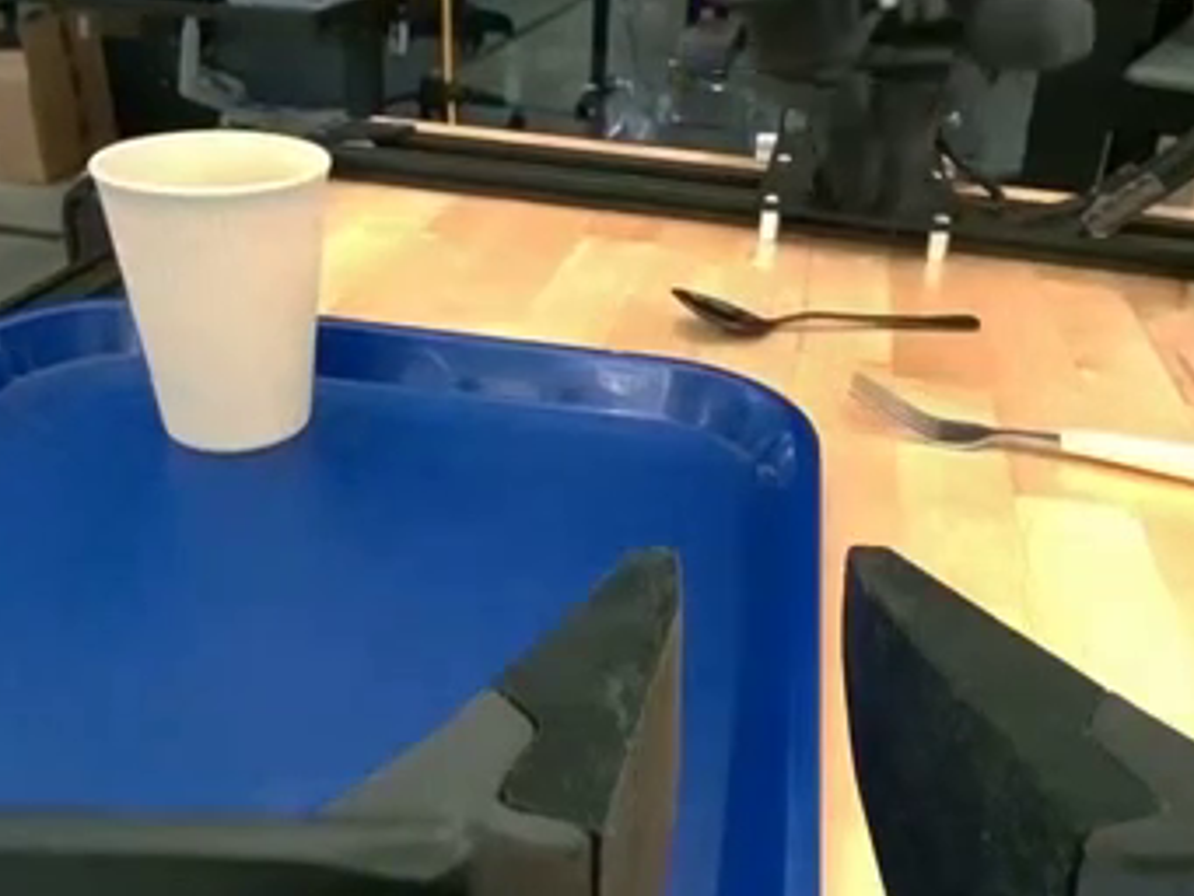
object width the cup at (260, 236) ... 6.7 centimetres
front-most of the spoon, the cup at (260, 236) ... the cup
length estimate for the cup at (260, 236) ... 12.8 centimetres
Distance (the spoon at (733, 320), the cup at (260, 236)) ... 26.7 centimetres
